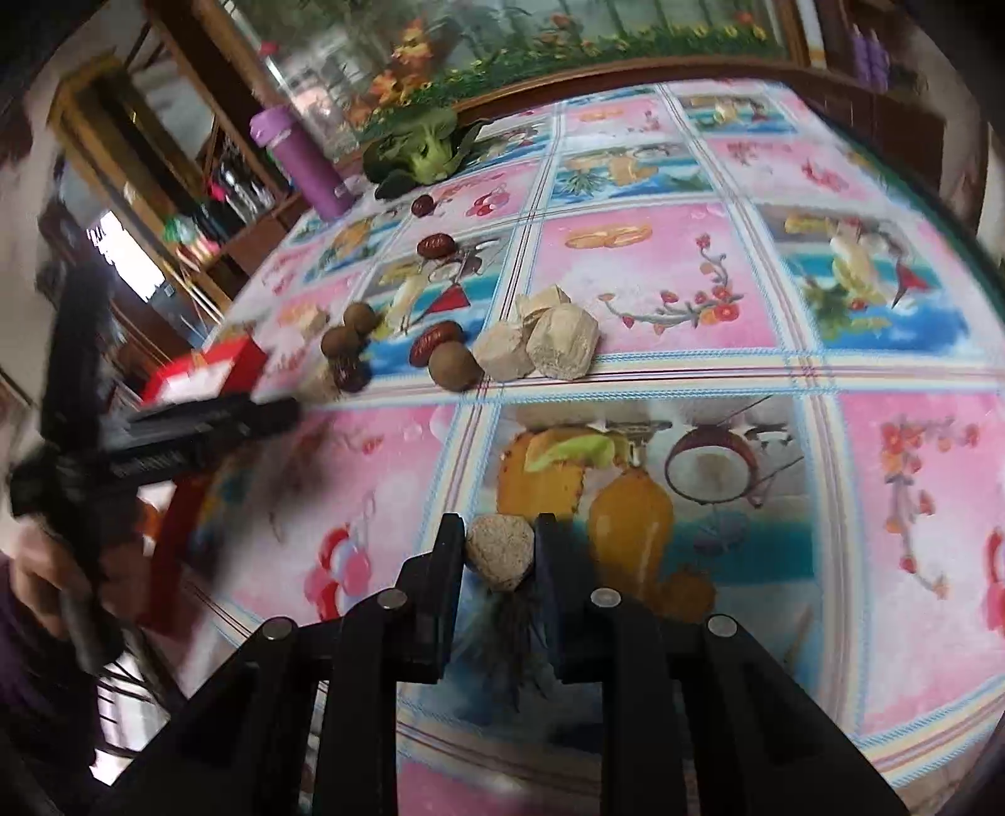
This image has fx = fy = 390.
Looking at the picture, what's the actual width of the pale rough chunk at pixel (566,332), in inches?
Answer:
1.0 in.
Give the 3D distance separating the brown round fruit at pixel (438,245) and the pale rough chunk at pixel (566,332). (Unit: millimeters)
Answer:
155 mm.
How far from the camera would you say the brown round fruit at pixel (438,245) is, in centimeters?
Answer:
25.1 cm.
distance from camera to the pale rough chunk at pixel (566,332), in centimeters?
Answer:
14.6 cm.
